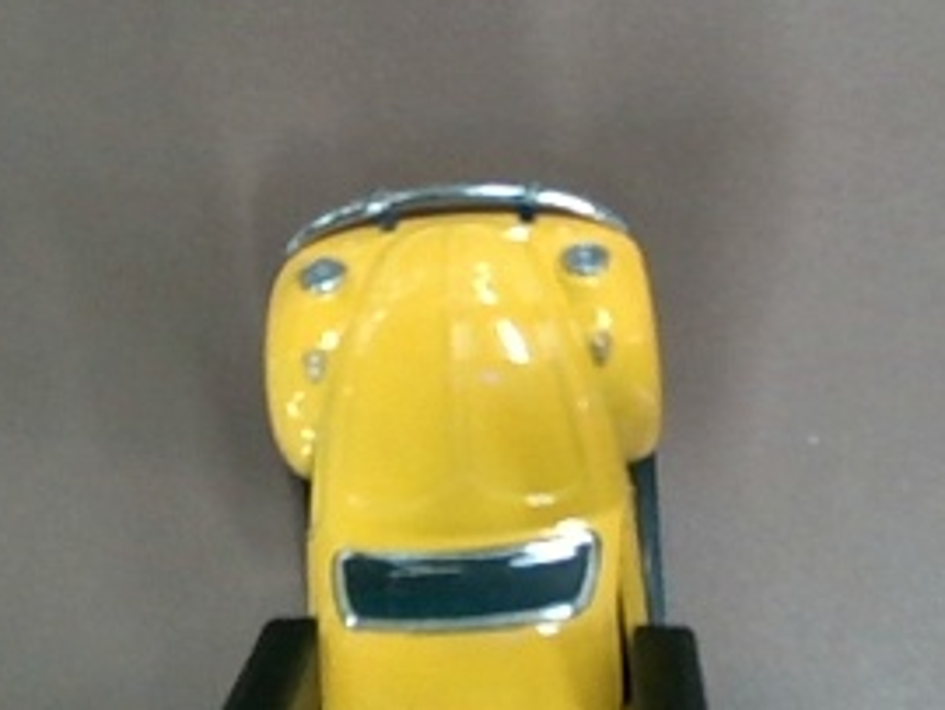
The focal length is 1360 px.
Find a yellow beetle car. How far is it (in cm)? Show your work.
Pixel: (463, 355)
Endpoints: (313, 606), (656, 606)
Size in pixels = 656 - 313 = 343 px
Actual size: about 3.8 cm
Distance = focal length * actual size / size in pixels = 1360 * 3.8 / 343 = 15.1 cm
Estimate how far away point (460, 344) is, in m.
0.144
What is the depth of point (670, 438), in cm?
17.5
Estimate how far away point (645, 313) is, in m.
0.155
